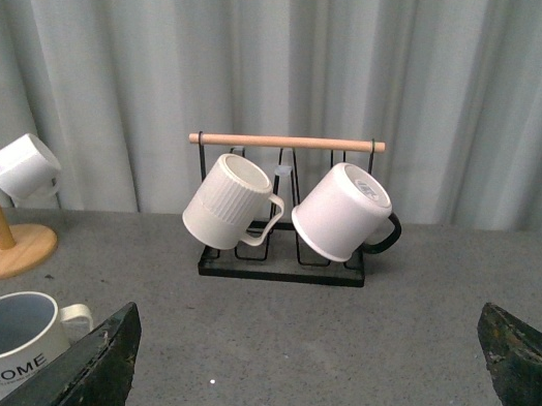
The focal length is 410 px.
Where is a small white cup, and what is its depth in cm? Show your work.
Position in the image: (24, 168)
Opposite edges: (9, 144), (40, 198)
Size in the image = √((40 - 9)² + (198 - 144)²) = 62 px
Real size ≈ 7.9 cm
Depth = focal length × real size / size in the image = 410 × 7.9 / 62 = 52.2 cm
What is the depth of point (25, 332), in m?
0.390
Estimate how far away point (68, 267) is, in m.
0.578
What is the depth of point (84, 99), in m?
0.604
